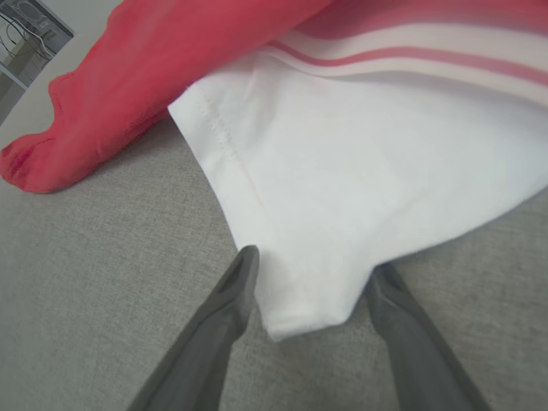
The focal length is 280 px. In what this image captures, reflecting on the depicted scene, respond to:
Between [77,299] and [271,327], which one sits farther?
[77,299]

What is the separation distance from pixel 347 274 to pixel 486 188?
52mm

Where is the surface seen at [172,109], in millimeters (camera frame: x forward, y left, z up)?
(129, 44, 42)

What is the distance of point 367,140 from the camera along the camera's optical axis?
4.17 inches

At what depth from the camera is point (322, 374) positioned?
0.088 m

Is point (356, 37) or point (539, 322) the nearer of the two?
point (539, 322)

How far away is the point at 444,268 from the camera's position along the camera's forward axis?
82mm

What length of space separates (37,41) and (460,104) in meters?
1.877

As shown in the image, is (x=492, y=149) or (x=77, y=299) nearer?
(x=492, y=149)

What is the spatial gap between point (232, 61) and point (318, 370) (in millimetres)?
125

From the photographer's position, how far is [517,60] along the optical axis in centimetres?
8.0

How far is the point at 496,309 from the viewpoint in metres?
0.072

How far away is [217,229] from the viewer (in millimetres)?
130

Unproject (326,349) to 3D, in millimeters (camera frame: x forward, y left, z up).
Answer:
(90, -17, -47)

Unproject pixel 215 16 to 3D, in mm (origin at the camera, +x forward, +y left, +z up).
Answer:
(117, 24, 77)

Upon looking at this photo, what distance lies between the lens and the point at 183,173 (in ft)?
0.517

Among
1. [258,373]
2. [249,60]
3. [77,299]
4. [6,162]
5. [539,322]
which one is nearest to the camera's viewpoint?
[539,322]

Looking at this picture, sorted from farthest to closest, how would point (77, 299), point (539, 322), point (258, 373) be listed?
1. point (77, 299)
2. point (258, 373)
3. point (539, 322)

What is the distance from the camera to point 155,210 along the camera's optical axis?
15.5 centimetres

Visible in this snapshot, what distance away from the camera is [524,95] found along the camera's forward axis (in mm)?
77

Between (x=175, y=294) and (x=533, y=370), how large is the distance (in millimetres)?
126

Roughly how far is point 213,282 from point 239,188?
0.134ft

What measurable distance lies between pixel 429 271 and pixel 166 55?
0.141 metres
